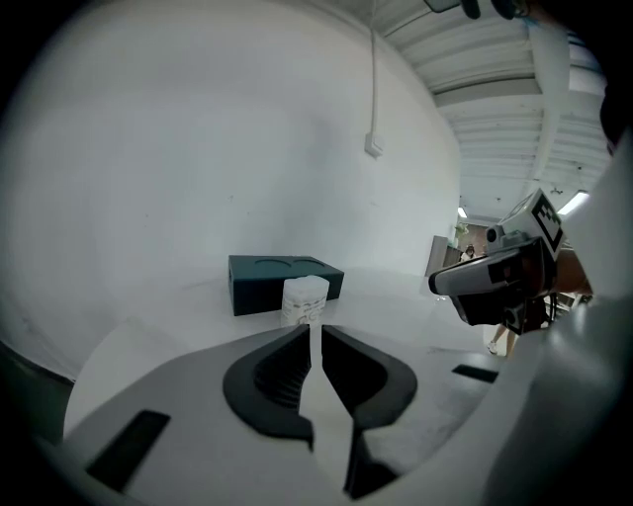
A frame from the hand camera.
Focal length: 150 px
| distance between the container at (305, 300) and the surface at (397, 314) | 25.8 centimetres |
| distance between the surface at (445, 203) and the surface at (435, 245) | 49.8 centimetres |
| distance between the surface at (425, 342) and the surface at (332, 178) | 56.0 centimetres |
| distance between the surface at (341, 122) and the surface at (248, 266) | 62.8 centimetres |
